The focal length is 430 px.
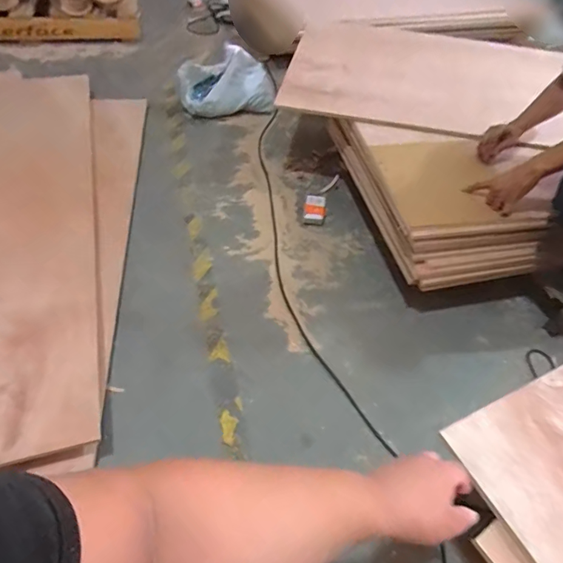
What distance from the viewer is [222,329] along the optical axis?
1.124m

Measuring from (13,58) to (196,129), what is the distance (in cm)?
106.7

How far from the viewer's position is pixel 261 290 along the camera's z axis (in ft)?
3.967

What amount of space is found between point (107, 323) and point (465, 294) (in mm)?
992

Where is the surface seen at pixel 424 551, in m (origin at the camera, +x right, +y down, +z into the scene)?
(0.276, 0.520, 0.818)

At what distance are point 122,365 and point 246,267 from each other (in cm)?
43.7

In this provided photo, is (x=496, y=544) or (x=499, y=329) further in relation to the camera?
(x=499, y=329)

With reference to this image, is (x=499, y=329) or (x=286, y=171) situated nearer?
(x=499, y=329)

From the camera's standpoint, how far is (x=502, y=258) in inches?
44.04

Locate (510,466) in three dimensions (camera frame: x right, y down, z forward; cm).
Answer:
(31.2, 25.2, 57.9)

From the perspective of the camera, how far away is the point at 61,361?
0.988 meters

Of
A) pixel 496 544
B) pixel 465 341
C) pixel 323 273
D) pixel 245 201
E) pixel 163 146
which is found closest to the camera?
pixel 496 544

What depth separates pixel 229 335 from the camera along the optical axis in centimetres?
111.6

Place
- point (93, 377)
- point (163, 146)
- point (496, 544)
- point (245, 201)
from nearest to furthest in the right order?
1. point (496, 544)
2. point (93, 377)
3. point (245, 201)
4. point (163, 146)

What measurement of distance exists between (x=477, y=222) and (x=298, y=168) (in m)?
0.734

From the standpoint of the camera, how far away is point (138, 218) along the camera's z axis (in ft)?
4.445

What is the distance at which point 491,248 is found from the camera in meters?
1.090

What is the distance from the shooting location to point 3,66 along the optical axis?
6.779ft

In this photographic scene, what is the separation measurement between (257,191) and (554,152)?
886 mm

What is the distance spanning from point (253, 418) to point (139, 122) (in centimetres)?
133.3

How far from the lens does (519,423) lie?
636 mm

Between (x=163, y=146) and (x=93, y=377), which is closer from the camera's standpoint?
(x=93, y=377)

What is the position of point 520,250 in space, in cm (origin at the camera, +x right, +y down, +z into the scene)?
(62.8, -8.1, 111.8)
